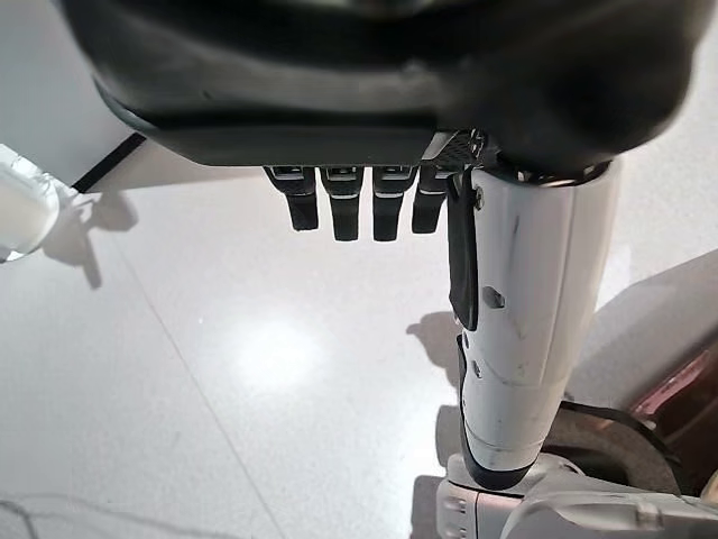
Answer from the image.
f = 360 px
Question: Compute the depth of the spot at column 37, row 273 in camera coordinates. In inches, please. A rough figure will do.
Answer: approximately 34 inches

Question: How far does the spot at column 364, row 492 lie from the point of view of this shot (inches)? A rough figure will do.
Answer: approximately 21 inches

Question: Of the spot at column 66, row 304 and the spot at column 52, row 477, which lies nearer to the camera?
Answer: the spot at column 52, row 477

Question: What's the camera depth reading for the spot at column 644, row 239 (inches)? A rough figure will do.
Answer: approximately 22 inches

Question: The spot at column 118, row 330 — depth (inches)? A rough figure will do.
Answer: approximately 29 inches

Question: Please tell me the depth of the spot at column 65, row 373 as seen from the camera. In inches, please. A rough figure will do.
Answer: approximately 29 inches

Question: How far does the spot at column 118, row 330 sit from the spot at column 52, row 477 (inches)? A rough figure will do.
Answer: approximately 11 inches

